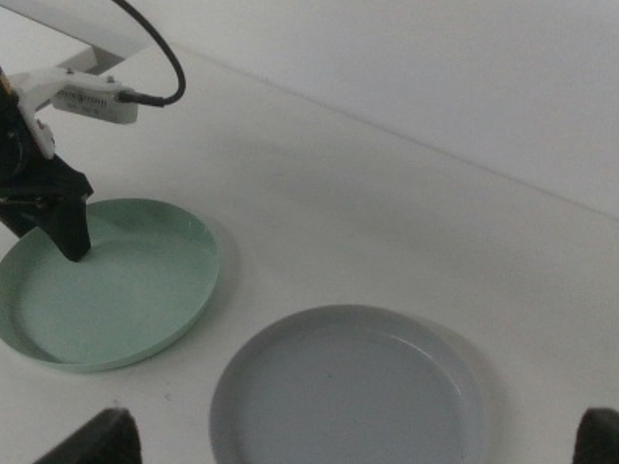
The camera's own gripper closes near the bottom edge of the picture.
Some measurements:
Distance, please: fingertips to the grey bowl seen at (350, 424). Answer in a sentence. The grey bowl seen at (350, 424) sits 0.378 m from the gripper's fingertips.
